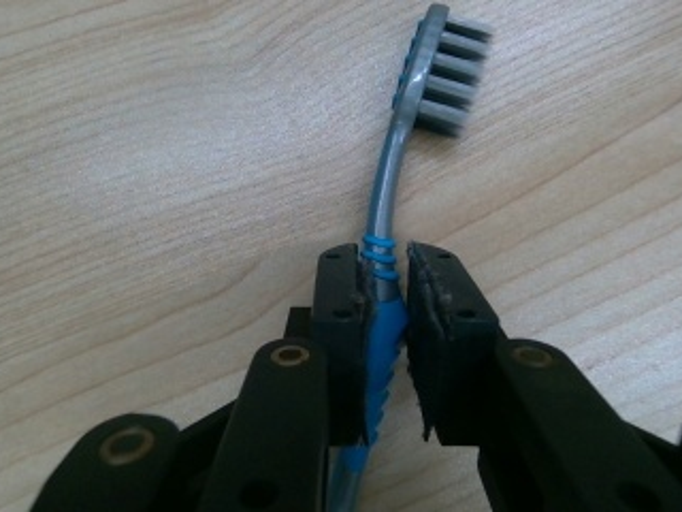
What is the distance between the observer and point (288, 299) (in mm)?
112

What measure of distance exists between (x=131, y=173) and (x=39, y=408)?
0.204ft

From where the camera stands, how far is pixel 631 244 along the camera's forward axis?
111mm

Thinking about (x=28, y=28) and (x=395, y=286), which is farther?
(x=28, y=28)

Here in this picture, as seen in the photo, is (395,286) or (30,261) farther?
(30,261)

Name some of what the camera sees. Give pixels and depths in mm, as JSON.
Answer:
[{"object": "toothbrush", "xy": [382, 197], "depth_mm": 90}, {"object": "desk", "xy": [101, 161], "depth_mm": 115}]

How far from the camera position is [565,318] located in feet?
0.362

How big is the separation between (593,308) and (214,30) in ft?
0.379

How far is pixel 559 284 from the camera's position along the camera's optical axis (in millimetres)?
111

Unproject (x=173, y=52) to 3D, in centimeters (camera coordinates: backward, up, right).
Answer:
(-11.6, 5.1, -4.2)

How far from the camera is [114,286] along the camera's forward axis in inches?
4.48

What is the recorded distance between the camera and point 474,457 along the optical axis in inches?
4.30

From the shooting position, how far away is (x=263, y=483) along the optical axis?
0.050 meters

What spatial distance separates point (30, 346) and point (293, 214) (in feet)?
0.239

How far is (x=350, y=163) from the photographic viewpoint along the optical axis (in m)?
0.114

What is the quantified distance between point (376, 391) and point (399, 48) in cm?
8.2

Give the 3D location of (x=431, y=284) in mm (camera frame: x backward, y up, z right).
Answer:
(-81, -5, 16)
